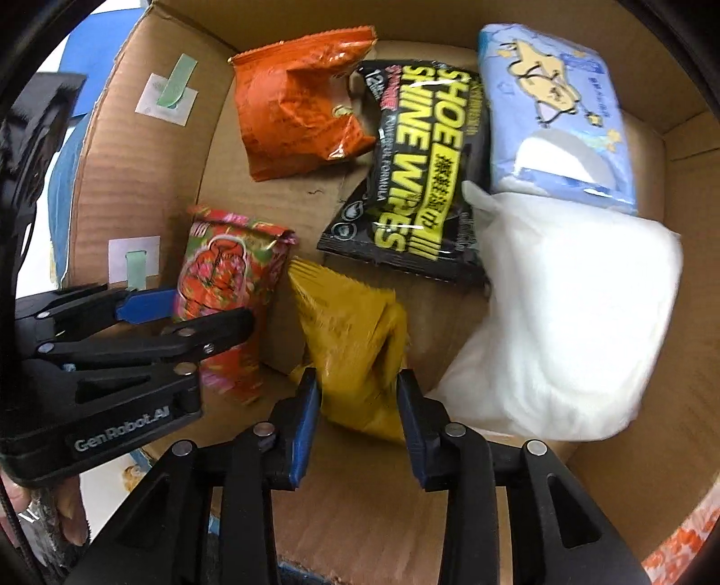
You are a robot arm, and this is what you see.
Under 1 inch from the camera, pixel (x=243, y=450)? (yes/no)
No

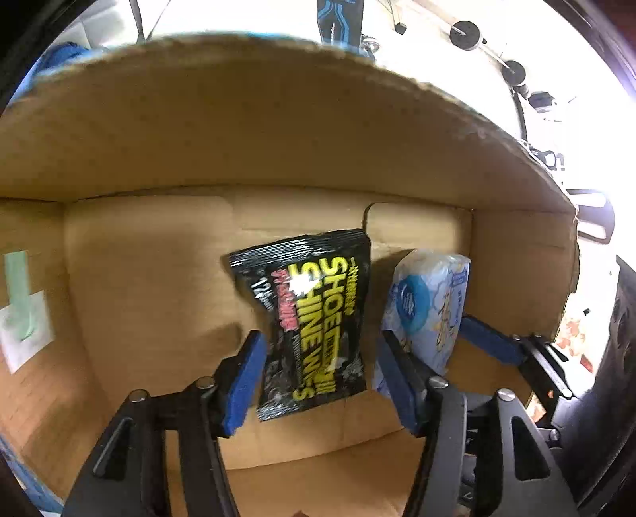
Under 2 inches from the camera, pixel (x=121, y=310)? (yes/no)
No

